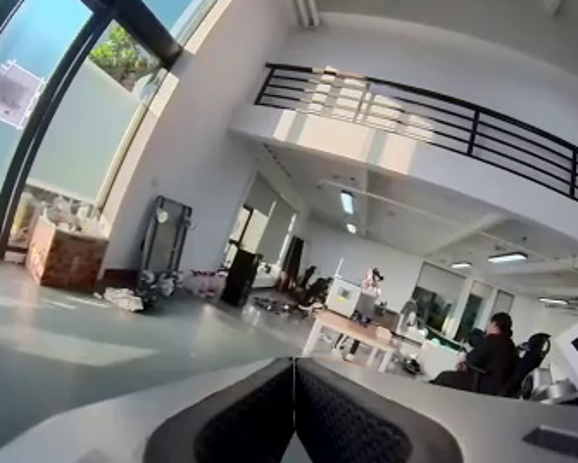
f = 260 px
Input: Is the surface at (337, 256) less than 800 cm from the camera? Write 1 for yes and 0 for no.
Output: 1
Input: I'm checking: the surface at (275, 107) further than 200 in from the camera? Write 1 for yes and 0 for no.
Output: 0
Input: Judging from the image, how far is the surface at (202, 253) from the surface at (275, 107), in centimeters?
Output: roughly 233.9 cm
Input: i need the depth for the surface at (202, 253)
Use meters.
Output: roughly 3.849 m
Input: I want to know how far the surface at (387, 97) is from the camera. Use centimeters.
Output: roughly 304.9 cm
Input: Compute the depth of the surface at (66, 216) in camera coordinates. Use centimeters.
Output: roughly 205.9 cm
